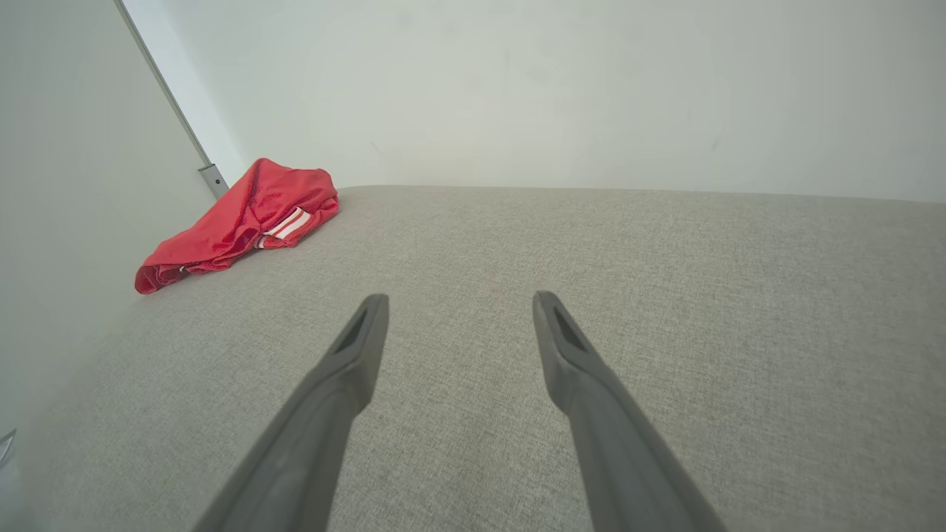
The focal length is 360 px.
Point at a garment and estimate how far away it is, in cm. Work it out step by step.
Location: (236, 222)
Opposite edges: (158, 290), (321, 169)
Size in pixels = sqrt((321 - 158)^2 + (290 - 169)^2) = 203 px
Real size ≈ 24.3 cm
Distance from the camera = focal length * real size / size in pixels = 360 * 24.3 / 203 = 43.1 cm
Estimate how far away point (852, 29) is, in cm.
32.1
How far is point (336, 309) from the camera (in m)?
0.27
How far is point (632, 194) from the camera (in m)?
0.34
